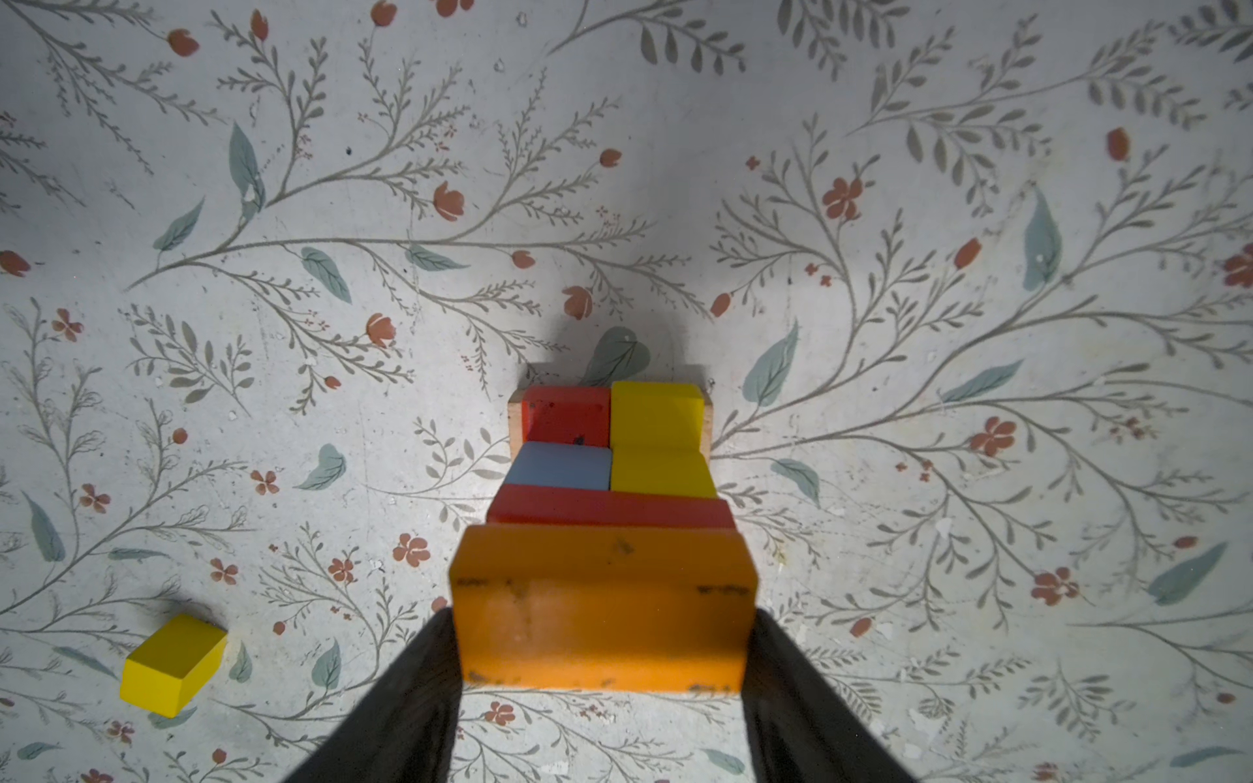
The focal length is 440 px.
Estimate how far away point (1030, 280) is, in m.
0.153
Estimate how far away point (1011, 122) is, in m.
0.140
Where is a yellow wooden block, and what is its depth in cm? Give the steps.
Pixel: (171, 664)
Edges: (145, 640), (199, 689)
Span in pixels = √((199 − 145)² + (689 − 640)²) = 73 px
Physical span ≈ 3.2 cm
Depth = focal length × physical span ÷ span in pixels = 440 × 3.2 ÷ 73 = 19.3 cm
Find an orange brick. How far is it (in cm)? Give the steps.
Pixel: (581, 607)
Edges: (453, 604), (753, 611)
Span in pixels = √((753 − 453)² + (611 − 604)²) = 300 px
Physical span ≈ 5.6 cm
Depth = focal length × physical span ÷ span in pixels = 440 × 5.6 ÷ 300 = 8.2 cm
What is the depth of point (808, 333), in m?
0.162
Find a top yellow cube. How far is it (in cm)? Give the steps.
Pixel: (654, 412)
Edges: (610, 414), (703, 417)
Span in pixels = √((703 − 610)² + (417 − 414)²) = 93 px
Physical span ≈ 3.0 cm
Depth = focal length × physical span ÷ span in pixels = 440 × 3.0 ÷ 93 = 14.2 cm
